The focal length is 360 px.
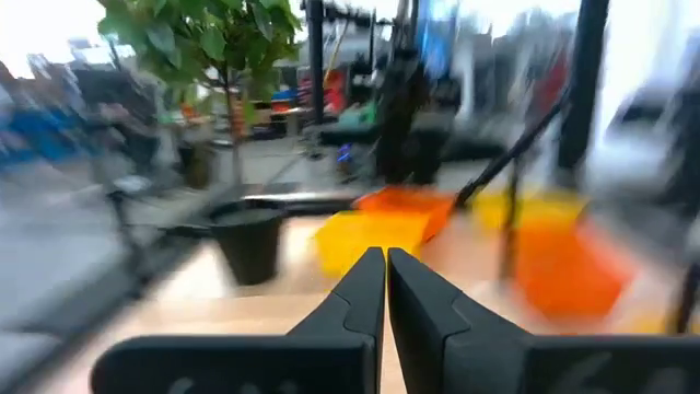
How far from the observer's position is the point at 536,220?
0.513 m

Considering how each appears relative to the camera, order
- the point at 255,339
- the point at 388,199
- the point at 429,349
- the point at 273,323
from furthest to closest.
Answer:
1. the point at 388,199
2. the point at 273,323
3. the point at 429,349
4. the point at 255,339

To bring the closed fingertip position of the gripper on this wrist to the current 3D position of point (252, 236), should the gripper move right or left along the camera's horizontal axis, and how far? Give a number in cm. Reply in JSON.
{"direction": "left", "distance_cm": 13.3}

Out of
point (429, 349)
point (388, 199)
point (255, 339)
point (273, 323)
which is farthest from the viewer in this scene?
point (388, 199)

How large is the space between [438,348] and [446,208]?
0.528m

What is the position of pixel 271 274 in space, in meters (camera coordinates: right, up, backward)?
(-0.104, -0.095, -0.454)

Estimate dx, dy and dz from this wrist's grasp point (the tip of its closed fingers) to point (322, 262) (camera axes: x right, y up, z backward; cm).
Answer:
(-5.1, -6.3, -35.9)

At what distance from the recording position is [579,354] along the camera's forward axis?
1.38 inches

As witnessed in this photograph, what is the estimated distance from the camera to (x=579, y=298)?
36.3 centimetres

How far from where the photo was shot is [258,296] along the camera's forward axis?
40.5 centimetres

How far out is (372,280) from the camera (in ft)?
0.262

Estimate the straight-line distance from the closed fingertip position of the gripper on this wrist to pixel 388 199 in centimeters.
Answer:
48.9

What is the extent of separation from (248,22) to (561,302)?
468mm

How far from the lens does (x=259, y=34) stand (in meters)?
0.429

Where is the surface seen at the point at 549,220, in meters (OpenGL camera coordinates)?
(0.284, -0.029, -0.509)

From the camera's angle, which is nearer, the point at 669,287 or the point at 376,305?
the point at 376,305

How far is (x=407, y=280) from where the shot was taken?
0.081 metres

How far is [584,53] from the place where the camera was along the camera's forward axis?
2.076 ft

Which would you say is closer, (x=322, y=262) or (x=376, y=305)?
(x=376, y=305)

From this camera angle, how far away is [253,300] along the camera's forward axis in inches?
15.77

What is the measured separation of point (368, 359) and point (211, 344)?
0.051 feet

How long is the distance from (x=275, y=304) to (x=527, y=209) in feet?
1.333

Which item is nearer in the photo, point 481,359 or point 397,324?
point 481,359

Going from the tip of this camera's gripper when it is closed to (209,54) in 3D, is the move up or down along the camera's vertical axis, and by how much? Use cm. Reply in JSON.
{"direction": "up", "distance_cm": 19.2}

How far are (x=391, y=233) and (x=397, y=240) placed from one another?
1.8 centimetres

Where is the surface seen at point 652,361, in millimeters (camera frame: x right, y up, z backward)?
(30, -16, -35)

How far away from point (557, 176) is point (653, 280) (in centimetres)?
37.3
